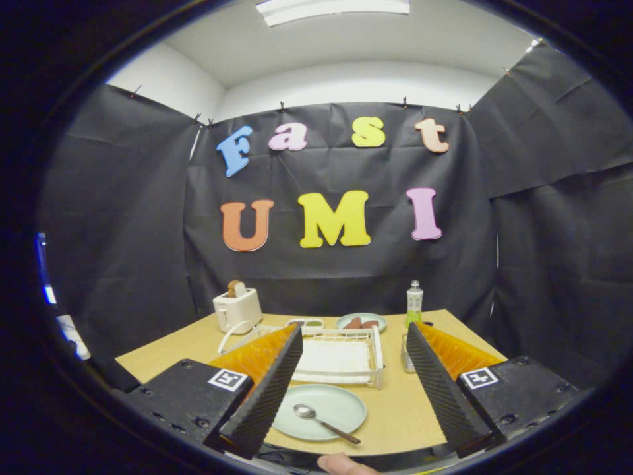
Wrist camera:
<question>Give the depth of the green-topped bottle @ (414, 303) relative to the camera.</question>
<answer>around 66.5 cm</answer>
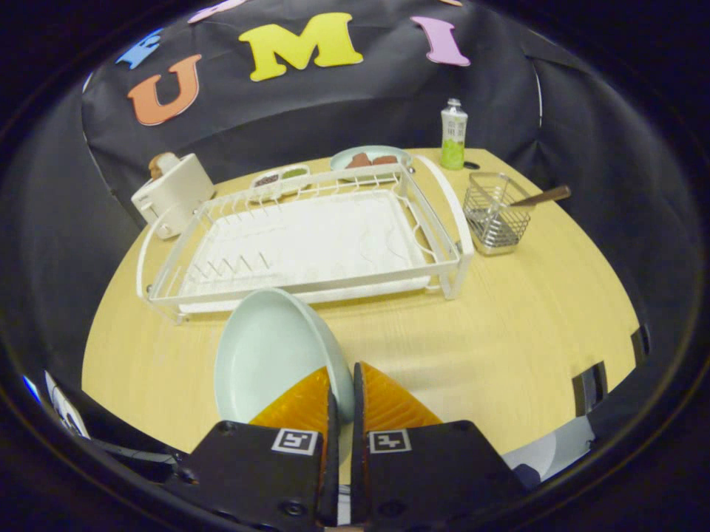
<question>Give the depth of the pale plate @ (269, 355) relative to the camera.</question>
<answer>around 19.0 cm</answer>
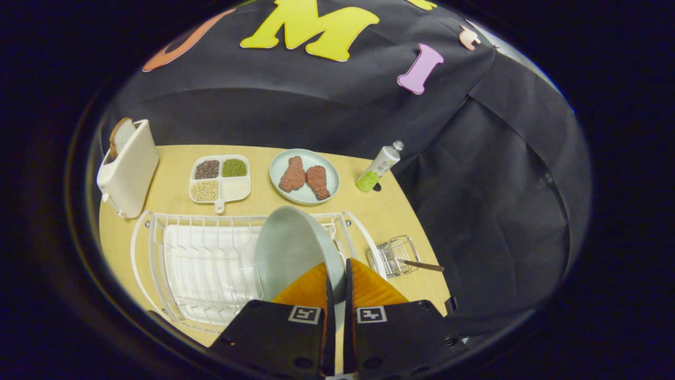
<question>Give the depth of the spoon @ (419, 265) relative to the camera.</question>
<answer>around 31.3 cm</answer>
